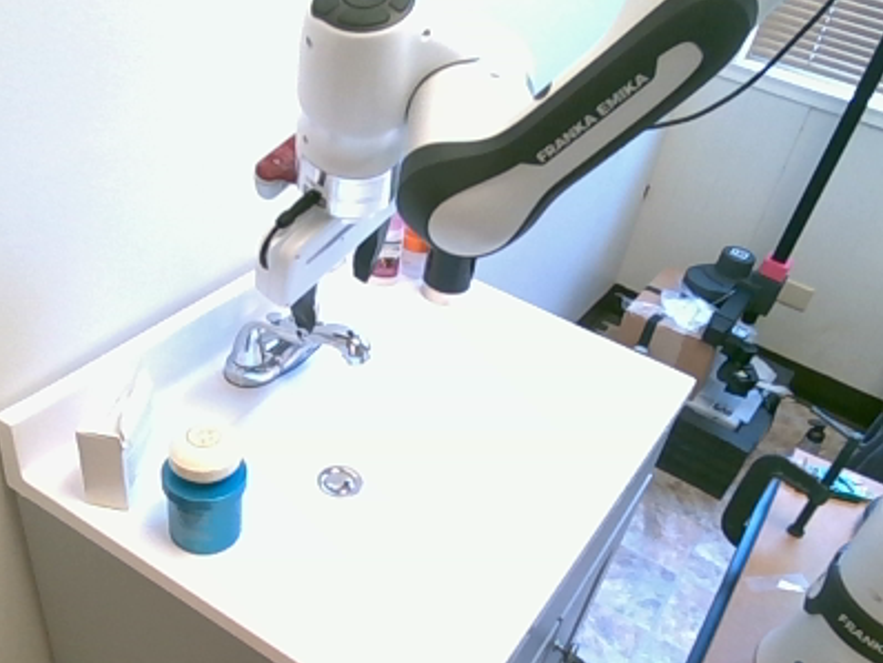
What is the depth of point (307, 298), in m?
0.81
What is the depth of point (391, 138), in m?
0.66
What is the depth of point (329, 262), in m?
0.78
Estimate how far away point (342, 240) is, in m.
0.78
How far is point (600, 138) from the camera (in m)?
0.56
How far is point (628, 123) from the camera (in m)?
0.55
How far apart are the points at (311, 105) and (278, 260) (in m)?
0.13
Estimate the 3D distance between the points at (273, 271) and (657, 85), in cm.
33.7
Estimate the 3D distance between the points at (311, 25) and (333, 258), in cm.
21.8
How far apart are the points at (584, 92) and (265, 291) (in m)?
0.33
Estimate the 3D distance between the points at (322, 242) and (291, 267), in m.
0.04
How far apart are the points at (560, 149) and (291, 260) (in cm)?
25.0
